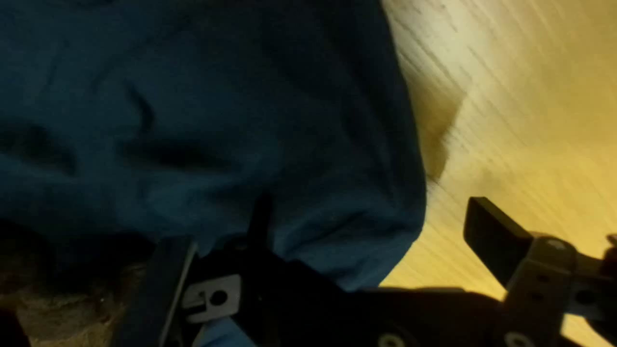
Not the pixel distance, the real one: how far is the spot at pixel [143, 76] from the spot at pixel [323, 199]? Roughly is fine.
0.09 m.

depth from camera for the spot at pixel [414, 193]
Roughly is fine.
0.17 m.

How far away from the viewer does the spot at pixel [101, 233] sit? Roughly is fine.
0.17 m.

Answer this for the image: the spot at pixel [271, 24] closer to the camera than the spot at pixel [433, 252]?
Yep.

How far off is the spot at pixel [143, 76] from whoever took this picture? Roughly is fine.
0.14 m.

